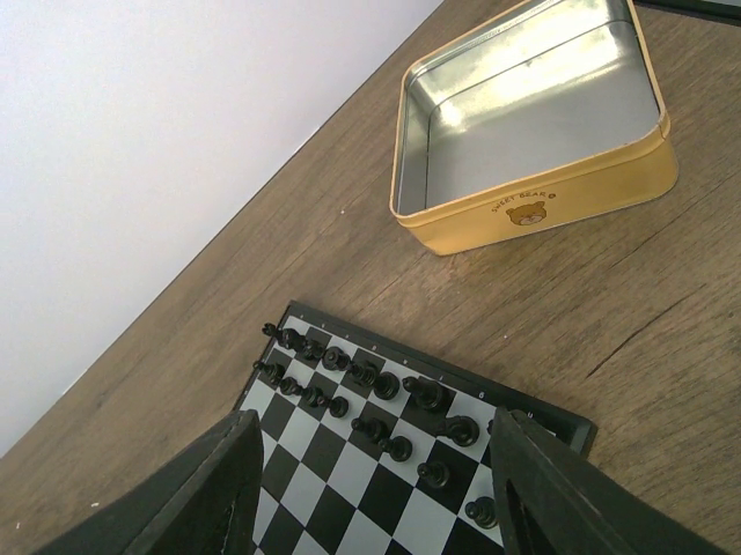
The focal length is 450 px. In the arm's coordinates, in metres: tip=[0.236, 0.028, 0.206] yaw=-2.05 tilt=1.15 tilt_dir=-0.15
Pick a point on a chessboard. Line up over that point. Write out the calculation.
Chessboard: at (336, 392)
Spot straight below the gripper: (604, 525)
Offset right in the image ≈ -0.163 m
Offset up in the image ≈ 0.098 m
Image right, in the arm's axes = (cos(yaw), sin(yaw)) = (cos(-2.05), sin(-2.05)) = (-0.461, -0.887)
Image up, in the arm's axes = (-sin(yaw), cos(yaw)) = (0.887, -0.461)
Move = offset right × image right + offset up × image up = -0.163 × (-0.461, -0.887) + 0.098 × (0.887, -0.461) = (0.162, 0.099) m
New position = tip + move = (0.236, 0.028) + (0.162, 0.099) = (0.398, 0.127) m
Distance to move = √(0.162² + 0.099²) = 0.190 m
Lined up already (within 0.02 m)? 0.190 ≥ 0.02, so no
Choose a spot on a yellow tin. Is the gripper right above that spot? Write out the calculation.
Yellow tin: at (534, 124)
Spot straight below the gripper: (604, 525)
Offset right in the image ≈ 0.024 m (as if seen from straight overhead; perspective puts the point's pixel left of the landing spot)
Offset up in the image ≈ 0.296 m
Image right, in the arm's axes = (cos(yaw), sin(yaw)) = (cos(-2.05), sin(-2.05)) = (-0.461, -0.887)
Image up, in the arm's axes = (-sin(yaw), cos(yaw)) = (0.887, -0.461)
Move = offset right × image right + offset up × image up = 0.024 × (-0.461, -0.887) + 0.296 × (0.887, -0.461) = (0.251, -0.158) m
New position = tip + move = (0.236, 0.028) + (0.251, -0.158) = (0.487, -0.130) m
Distance to move = √(0.251² + (-0.158)²) = 0.297 m
Lined up (within 0.02 m)? 0.297 ≥ 0.02, so no
